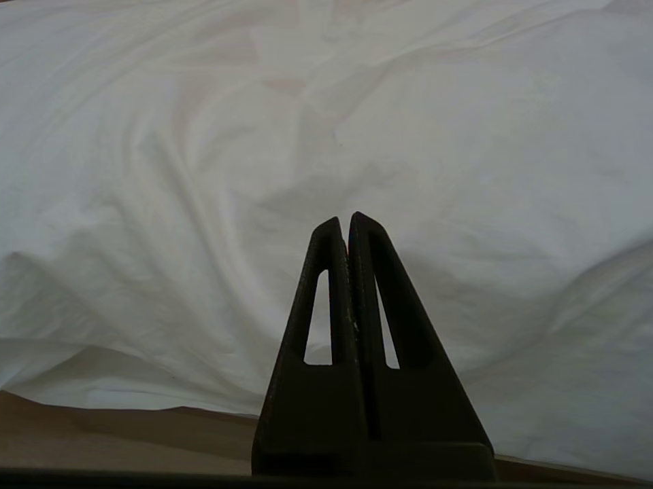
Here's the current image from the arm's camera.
Prompt: how about the point at <634, 208>, is it farther than 20 inches from the camera
Response: nope

Prompt: How far is it from the point at <600, 126> over to the point at <323, 21>?
Response: 12.4 inches

Prompt: The point at <228, 428> further away than the point at <585, 370>?
Response: yep

Prompt: the depth at the point at <323, 21>?
Response: 18.8 inches

Prompt: Tell me the distance from the camera to the point at <485, 210>.
Response: 10.3 inches

Prompt: How far into the scene is the point at <152, 51>, counting from the camera?
Response: 14.7 inches

Prompt: How far is the point at <485, 210> located from the point at <152, 51>?
Response: 12.0 inches

